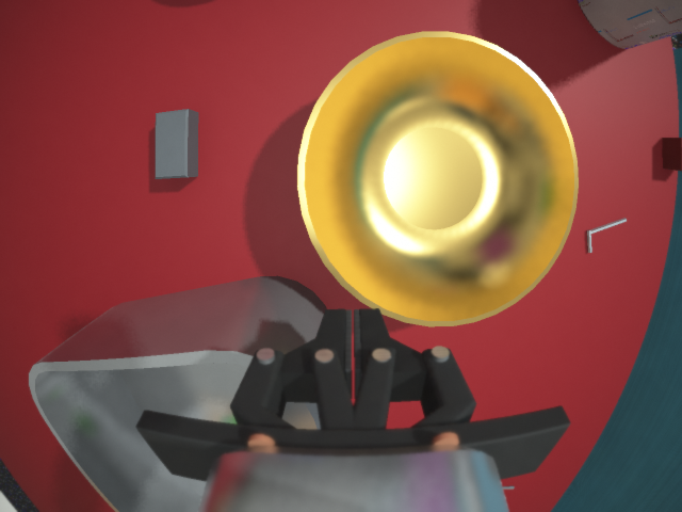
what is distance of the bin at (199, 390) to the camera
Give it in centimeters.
Maybe 21.6 cm.
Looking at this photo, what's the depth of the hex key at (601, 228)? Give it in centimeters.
It's roughly 18.4 cm from the lens.
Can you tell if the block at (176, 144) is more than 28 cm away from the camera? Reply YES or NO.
NO
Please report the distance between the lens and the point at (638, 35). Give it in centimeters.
I'd estimate 12.0 cm.
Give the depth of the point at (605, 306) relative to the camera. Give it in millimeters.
Roughly 203 mm.
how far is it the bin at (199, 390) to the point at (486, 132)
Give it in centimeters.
25.7 cm or so.
